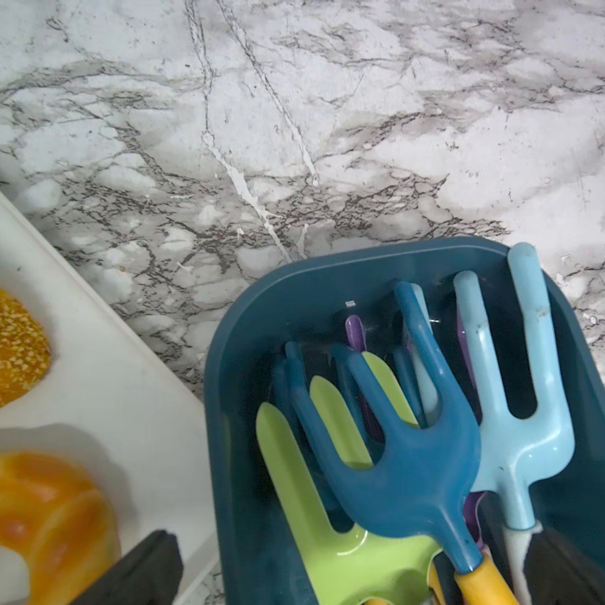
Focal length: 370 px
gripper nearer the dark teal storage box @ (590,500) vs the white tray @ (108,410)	the dark teal storage box
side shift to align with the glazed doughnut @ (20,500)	left by 13.5 centimeters
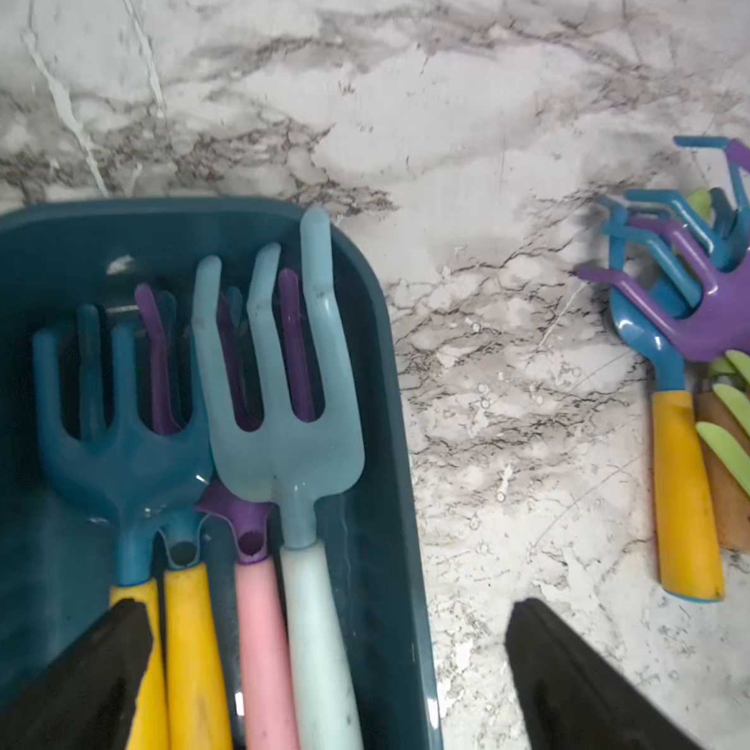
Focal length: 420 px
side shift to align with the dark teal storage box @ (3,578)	left by 12.2 centimeters
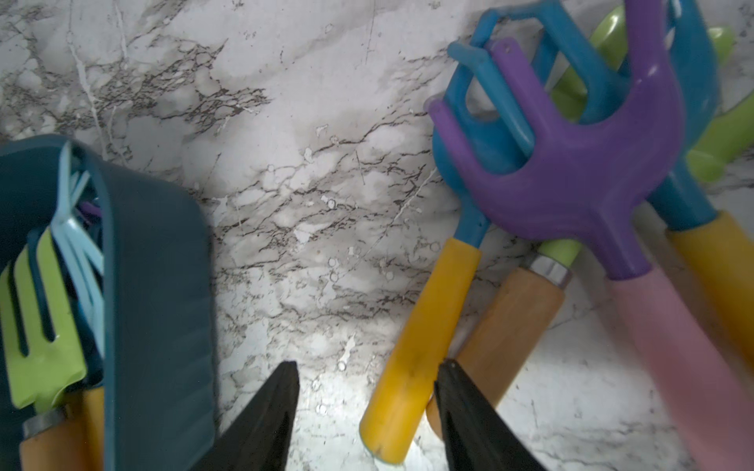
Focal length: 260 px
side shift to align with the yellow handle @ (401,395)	right by 1.6 centimeters
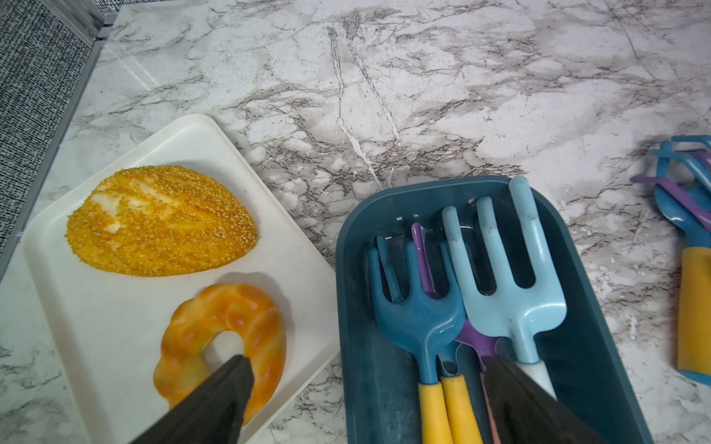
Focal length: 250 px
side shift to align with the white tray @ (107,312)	left by 23.9 centimeters
